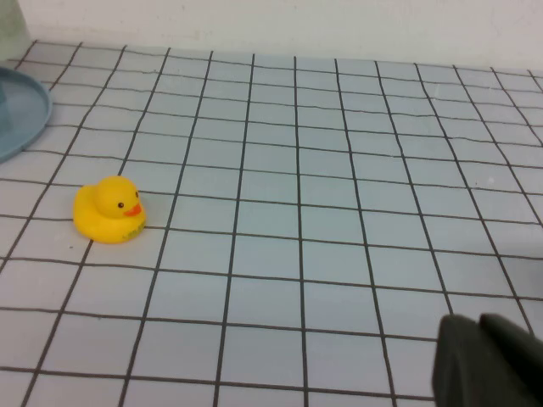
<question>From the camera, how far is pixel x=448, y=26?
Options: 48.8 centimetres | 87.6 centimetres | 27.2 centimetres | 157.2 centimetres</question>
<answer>48.8 centimetres</answer>
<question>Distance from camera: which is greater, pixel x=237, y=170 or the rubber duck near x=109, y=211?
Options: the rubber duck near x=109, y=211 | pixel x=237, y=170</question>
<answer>pixel x=237, y=170</answer>
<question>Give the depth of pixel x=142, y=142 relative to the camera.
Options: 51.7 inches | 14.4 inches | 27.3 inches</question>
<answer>14.4 inches</answer>
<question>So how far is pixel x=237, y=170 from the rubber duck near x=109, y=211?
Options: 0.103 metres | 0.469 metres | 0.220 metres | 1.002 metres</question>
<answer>0.103 metres</answer>
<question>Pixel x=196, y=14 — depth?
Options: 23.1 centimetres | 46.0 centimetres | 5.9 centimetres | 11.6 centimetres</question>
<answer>46.0 centimetres</answer>
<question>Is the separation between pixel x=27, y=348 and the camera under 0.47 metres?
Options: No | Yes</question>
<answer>Yes</answer>
